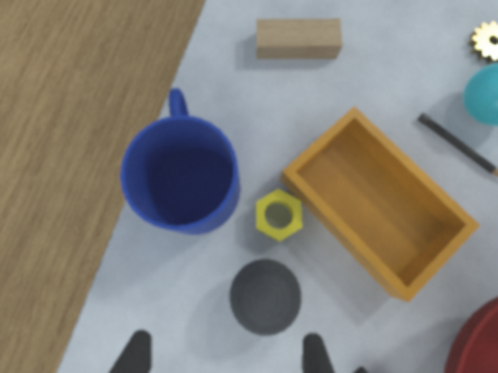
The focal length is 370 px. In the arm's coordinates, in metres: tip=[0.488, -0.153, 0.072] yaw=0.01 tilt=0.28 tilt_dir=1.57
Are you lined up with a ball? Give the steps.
Ball: pixel (265, 298)
Going straight down, the gripper lands at: (236, 311)
Gap right in the image ≈ 0.021 m
Gap up in the image ≈ 0.011 m
Image right, in the arm's axes = (cos(yaw), sin(yaw)) = (cos(0.01), sin(0.01)) = (1.000, 0.010)
Image up, in the arm's axes = (-sin(yaw), cos(yaw)) = (-0.010, 1.000)
Move = gap right · image right + gap up · image up = 0.021 · (1.000, 0.010) + 0.011 · (-0.010, 1.000) = (0.021, 0.011) m
Target = tip + move = (0.488, -0.153) + (0.021, 0.011) = (0.509, -0.142) m
Length of the move = √(0.021² + 0.011²) = 0.024 m
Lined up (within 0.02 m)? 0.024 ≥ 0.02, so no
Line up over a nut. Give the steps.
Nut: pixel (295, 214)
Going straight down, the gripper lands at: (236, 311)
Gap right in the image ≈ 0.048 m
Gap up in the image ≈ 0.075 m
Image right, in the arm's axes = (cos(yaw), sin(yaw)) = (cos(0.01), sin(0.01)) = (1.000, 0.010)
Image up, in the arm's axes = (-sin(yaw), cos(yaw)) = (-0.010, 1.000)
Move = gap right · image right + gap up · image up = 0.048 · (1.000, 0.010) + 0.075 · (-0.010, 1.000) = (0.047, 0.075) m
Target = tip + move = (0.488, -0.153) + (0.047, 0.075) = (0.535, -0.078) m
Length of the move = √(0.047² + 0.075²) = 0.089 m
Lined up before the move (within 0.02 m)? 0.089 ≥ 0.02, so no
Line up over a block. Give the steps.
Block: pixel (298, 38)
Going straight down, the gripper lands at: (236, 311)
Gap right in the image ≈ 0.053 m
Gap up in the image ≈ 0.240 m
Image right, in the arm's axes = (cos(yaw), sin(yaw)) = (cos(0.01), sin(0.01)) = (1.000, 0.010)
Image up, in the arm's axes = (-sin(yaw), cos(yaw)) = (-0.010, 1.000)
Move = gap right · image right + gap up · image up = 0.053 · (1.000, 0.010) + 0.240 · (-0.010, 1.000) = (0.051, 0.241) m
Target = tip + move = (0.488, -0.153) + (0.051, 0.241) = (0.539, 0.088) m
Length of the move = √(0.051² + 0.241²) = 0.246 m
Lined up before the move (within 0.02 m)? 0.246 ≥ 0.02, so no
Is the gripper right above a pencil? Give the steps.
Pencil: pixel (461, 145)
Going straight down, the gripper lands at: (236, 311)
Gap right in the image ≈ 0.204 m
Gap up in the image ≈ 0.141 m
Image right, in the arm's axes = (cos(yaw), sin(yaw)) = (cos(0.01), sin(0.01)) = (1.000, 0.010)
Image up, in the arm's axes = (-sin(yaw), cos(yaw)) = (-0.010, 1.000)
Move = gap right · image right + gap up · image up = 0.204 · (1.000, 0.010) + 0.141 · (-0.010, 1.000) = (0.203, 0.143) m
Target = tip + move = (0.488, -0.153) + (0.203, 0.143) = (0.691, -0.010) m
Length of the move = √(0.203² + 0.143²) = 0.248 m
Lined up (within 0.02 m)? 0.248 ≥ 0.02, so no
